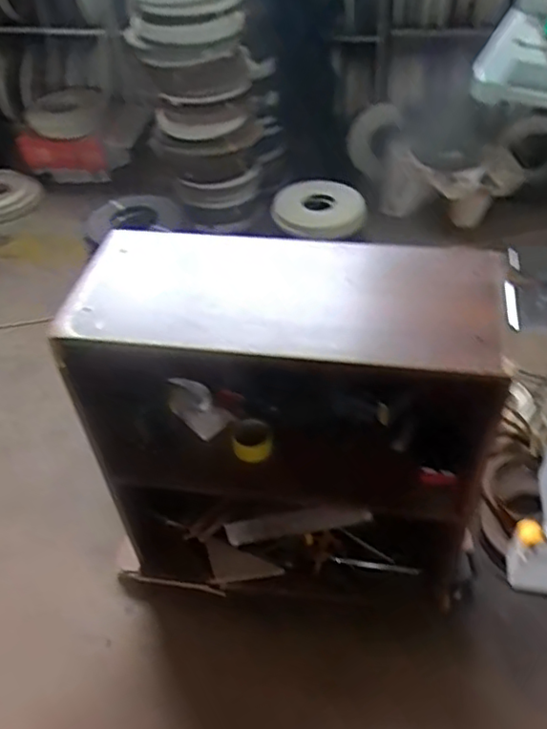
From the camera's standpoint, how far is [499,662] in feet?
5.06

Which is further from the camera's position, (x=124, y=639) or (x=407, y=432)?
(x=124, y=639)

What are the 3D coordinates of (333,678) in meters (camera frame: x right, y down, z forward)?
(0.166, 0.869, 1.670)

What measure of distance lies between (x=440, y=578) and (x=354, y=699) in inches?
16.21

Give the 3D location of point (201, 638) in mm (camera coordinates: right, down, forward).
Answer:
(-198, 758, 1685)

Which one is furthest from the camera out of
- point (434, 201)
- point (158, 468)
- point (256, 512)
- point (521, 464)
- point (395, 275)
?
point (434, 201)

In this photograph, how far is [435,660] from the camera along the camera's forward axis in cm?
161.8

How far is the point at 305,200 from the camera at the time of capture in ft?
9.19

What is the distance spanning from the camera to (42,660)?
1660mm

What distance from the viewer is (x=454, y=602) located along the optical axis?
5.394 feet

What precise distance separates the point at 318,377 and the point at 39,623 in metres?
1.06

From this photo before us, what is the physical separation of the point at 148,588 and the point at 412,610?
725 millimetres

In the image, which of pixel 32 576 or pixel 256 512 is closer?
pixel 256 512

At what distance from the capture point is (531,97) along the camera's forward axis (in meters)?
1.12

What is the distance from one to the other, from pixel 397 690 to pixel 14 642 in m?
1.05

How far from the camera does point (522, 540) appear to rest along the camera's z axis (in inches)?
31.14

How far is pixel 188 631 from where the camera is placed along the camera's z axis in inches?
66.19

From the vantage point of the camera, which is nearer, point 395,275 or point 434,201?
point 395,275

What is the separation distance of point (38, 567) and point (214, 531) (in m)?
0.58

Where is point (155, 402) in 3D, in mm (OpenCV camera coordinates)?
(-251, 82, 1338)

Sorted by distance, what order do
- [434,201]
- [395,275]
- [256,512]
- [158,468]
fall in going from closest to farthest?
1. [395,275]
2. [158,468]
3. [256,512]
4. [434,201]

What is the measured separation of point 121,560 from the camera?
1.83m

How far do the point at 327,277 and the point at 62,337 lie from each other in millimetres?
541
